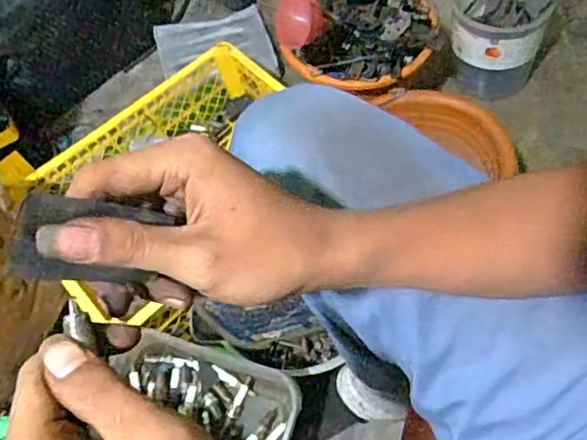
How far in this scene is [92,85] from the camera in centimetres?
110.1

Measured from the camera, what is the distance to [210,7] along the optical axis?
46.20 inches

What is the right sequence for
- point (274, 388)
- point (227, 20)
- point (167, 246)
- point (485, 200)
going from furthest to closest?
point (227, 20), point (274, 388), point (485, 200), point (167, 246)

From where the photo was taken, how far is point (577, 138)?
0.946 m

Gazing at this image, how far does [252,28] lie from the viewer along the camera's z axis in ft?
3.683

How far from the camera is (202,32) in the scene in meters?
1.136

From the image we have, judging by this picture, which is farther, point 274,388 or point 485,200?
point 274,388

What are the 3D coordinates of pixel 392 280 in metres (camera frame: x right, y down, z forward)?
(0.057, 0.034, 0.314)

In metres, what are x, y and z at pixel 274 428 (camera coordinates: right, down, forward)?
(-0.019, 0.243, 0.667)

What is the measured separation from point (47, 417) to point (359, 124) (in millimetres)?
262

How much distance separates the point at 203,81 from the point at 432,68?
0.396 m

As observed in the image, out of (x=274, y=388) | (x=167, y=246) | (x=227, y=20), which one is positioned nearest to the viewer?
(x=167, y=246)

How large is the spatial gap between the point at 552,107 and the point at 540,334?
684 millimetres

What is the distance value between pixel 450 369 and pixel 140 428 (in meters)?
0.257

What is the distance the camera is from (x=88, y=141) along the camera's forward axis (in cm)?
91.3

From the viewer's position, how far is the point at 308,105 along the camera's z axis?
39.1 centimetres

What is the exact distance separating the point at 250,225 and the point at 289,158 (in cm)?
12.0

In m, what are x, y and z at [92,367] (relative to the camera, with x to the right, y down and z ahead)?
(-0.078, 0.059, 0.238)

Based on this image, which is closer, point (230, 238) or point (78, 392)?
point (78, 392)

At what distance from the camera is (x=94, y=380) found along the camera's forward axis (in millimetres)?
233

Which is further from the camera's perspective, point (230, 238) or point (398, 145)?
point (398, 145)

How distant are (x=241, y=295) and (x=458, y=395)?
8.82 inches

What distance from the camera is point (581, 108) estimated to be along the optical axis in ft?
3.108
